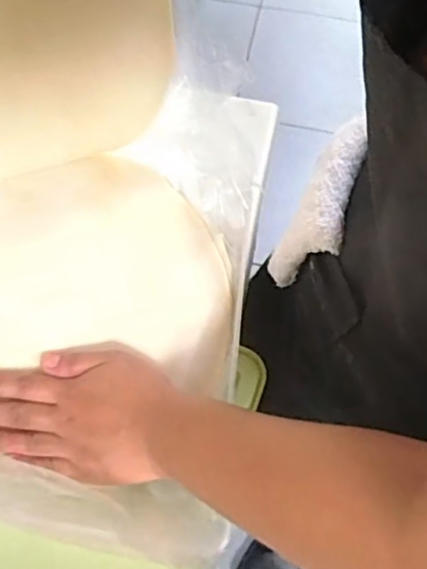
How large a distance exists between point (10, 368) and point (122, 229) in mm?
143

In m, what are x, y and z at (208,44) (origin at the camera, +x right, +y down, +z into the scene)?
(-0.017, -0.728, 1.744)

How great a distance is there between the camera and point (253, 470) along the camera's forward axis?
31.0 centimetres

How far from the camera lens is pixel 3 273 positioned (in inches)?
18.27

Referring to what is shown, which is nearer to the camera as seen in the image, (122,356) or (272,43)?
(122,356)

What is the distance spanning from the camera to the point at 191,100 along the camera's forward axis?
0.469m

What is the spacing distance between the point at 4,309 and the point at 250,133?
11.83 inches

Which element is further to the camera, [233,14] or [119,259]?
[233,14]

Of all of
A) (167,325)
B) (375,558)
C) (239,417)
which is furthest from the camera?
(167,325)

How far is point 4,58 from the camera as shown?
1.246 ft

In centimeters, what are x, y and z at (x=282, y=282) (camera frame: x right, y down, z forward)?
(5.3, -0.3, 48.4)

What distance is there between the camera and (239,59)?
5.813 ft

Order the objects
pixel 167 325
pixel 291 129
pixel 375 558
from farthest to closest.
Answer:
pixel 291 129 → pixel 167 325 → pixel 375 558

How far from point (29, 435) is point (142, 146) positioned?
242mm

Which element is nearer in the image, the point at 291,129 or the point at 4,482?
the point at 4,482

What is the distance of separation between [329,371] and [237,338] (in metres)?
0.079

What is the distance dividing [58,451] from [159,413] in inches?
3.39

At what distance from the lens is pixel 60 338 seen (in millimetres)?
469

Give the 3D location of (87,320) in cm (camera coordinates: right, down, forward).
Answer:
(-10.4, 2.9, 47.5)

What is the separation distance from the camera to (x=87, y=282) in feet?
1.574

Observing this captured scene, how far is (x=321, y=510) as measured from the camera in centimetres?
26.7

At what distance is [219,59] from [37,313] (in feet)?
4.856

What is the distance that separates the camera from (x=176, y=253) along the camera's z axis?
0.487 metres
